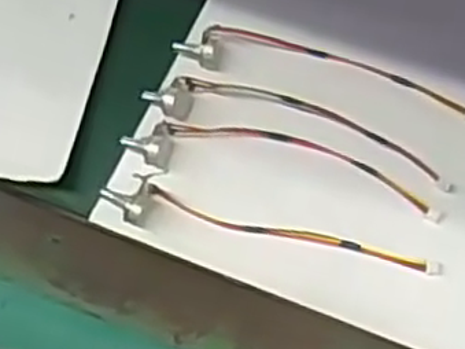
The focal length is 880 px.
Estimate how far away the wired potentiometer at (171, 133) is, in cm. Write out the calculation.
Endpoints: (121, 141), (414, 193)
Real size ≈ 15.8 cm
Apparent size = √((414 − 121)² + (193 − 141)²) = 298 px
Distance from the camera = focal length × real size / apparent size = 880 × 15.8 / 298 = 46.7 cm
